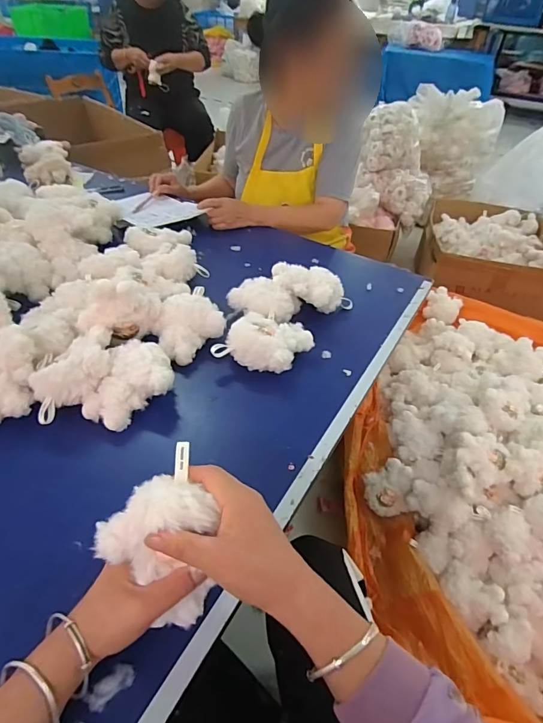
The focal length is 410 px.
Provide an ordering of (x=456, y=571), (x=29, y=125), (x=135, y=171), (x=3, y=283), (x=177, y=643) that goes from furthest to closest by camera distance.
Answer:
(x=135, y=171)
(x=29, y=125)
(x=456, y=571)
(x=3, y=283)
(x=177, y=643)

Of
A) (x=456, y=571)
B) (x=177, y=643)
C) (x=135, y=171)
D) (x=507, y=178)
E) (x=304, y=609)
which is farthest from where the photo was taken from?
(x=507, y=178)

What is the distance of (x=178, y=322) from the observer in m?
0.641

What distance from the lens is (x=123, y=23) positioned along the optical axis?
2021 mm

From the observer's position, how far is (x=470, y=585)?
0.816m

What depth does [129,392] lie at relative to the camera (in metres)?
0.551

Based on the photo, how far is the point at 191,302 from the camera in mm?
662

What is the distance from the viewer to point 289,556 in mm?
329

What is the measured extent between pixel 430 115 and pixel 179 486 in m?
2.083

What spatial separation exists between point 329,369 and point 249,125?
0.755 m

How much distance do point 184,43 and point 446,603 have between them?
253.7 cm

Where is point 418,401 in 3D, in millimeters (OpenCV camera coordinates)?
(388, 105, 1090)

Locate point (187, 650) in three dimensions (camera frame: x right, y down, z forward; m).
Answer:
(-0.077, 0.265, 0.379)

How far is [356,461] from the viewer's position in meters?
1.006

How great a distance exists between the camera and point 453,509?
2.861 ft

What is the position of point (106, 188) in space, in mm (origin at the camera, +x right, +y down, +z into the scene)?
(-442, -465, 1111)

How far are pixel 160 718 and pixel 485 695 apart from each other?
0.656 meters

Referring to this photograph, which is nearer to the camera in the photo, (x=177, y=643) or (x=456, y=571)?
(x=177, y=643)

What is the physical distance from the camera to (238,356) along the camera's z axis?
62.7 centimetres

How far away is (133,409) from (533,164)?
205.7cm

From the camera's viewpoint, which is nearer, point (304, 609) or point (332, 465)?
point (304, 609)

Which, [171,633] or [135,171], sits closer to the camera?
[171,633]

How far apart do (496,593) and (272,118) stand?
115.4 centimetres
